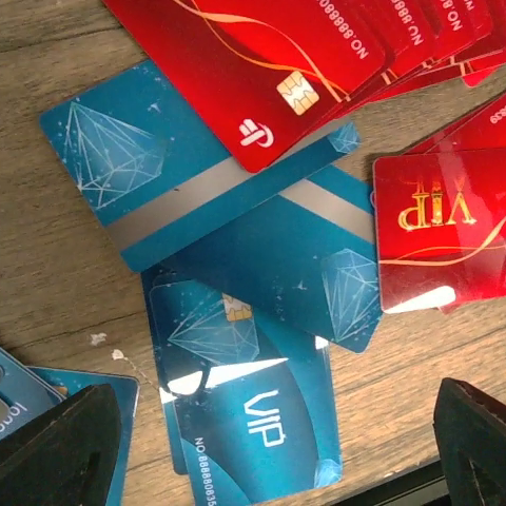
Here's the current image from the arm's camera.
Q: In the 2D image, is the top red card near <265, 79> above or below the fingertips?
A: Above.
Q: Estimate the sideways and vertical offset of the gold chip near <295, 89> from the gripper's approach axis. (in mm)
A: right 6, up 65
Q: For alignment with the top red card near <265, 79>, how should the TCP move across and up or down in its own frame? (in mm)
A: left 4, up 68
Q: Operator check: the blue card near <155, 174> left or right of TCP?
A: left
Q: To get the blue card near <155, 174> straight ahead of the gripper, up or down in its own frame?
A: up
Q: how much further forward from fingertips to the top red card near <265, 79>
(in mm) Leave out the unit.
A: 62
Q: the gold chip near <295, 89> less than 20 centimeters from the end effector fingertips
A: Yes.
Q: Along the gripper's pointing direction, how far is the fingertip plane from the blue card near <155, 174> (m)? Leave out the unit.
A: 0.053
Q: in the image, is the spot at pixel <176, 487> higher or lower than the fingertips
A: Lower.
